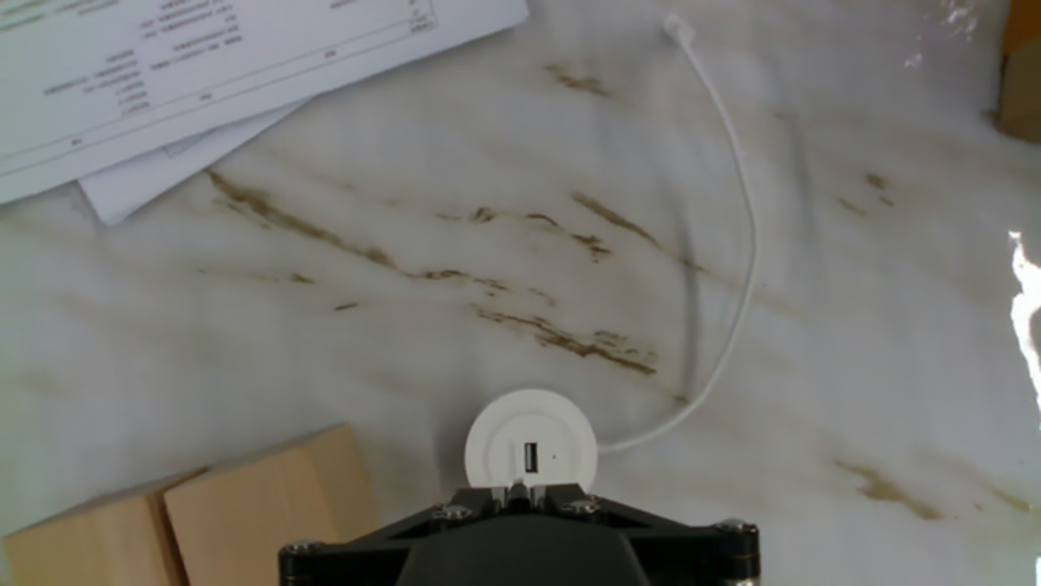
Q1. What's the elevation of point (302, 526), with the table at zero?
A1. Its height is 59 mm.

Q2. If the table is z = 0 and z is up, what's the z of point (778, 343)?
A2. It's 0 mm up.

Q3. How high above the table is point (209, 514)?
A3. Its height is 59 mm.

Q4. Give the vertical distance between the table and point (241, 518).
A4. Its height is 59 mm.

